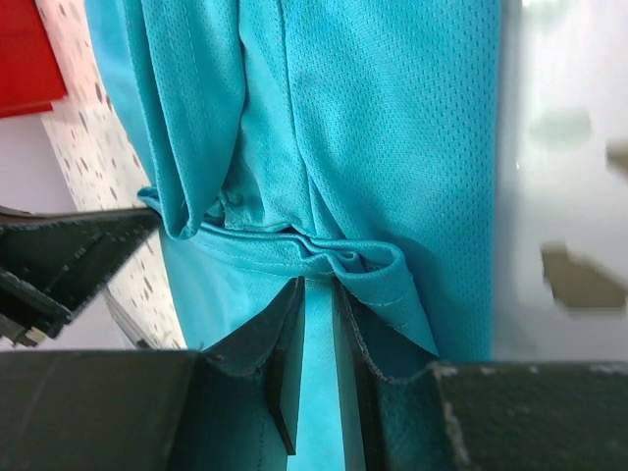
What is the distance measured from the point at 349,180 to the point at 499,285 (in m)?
0.054

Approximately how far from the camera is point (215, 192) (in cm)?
16.2

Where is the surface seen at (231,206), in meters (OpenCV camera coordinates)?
(-0.040, -0.015, 0.170)

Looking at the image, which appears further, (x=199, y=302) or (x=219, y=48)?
(x=199, y=302)

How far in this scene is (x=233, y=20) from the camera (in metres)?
0.129

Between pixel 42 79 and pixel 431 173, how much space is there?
404 mm

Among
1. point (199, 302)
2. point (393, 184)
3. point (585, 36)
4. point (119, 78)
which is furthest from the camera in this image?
point (199, 302)

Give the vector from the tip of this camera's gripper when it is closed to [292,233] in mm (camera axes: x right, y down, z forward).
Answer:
(-10, -21, 2)

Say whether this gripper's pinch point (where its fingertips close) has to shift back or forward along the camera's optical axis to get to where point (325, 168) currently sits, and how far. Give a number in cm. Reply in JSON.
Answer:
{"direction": "back", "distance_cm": 2.4}

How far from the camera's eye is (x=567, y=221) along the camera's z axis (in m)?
0.085

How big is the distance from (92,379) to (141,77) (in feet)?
0.460

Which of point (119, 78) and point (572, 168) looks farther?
point (119, 78)

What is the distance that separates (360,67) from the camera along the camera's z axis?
0.109 meters

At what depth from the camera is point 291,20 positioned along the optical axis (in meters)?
0.116

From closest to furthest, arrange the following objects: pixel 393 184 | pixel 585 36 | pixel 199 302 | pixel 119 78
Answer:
pixel 585 36
pixel 393 184
pixel 119 78
pixel 199 302

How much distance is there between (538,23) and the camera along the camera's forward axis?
0.248 feet

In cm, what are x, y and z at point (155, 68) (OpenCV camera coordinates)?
(-5.8, -6.1, 13.3)

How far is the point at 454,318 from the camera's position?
12.0 cm

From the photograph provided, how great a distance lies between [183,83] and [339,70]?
6.0cm

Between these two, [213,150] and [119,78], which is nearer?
[213,150]

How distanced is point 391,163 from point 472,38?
39 millimetres

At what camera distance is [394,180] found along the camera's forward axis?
0.115 m

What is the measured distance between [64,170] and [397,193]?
0.615 m

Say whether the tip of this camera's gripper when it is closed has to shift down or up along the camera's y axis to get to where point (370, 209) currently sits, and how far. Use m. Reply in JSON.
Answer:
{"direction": "up", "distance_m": 0.028}

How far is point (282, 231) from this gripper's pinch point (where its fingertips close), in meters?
0.028

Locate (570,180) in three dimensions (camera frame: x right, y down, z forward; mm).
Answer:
(53, -13, 81)

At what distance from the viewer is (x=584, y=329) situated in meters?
0.091
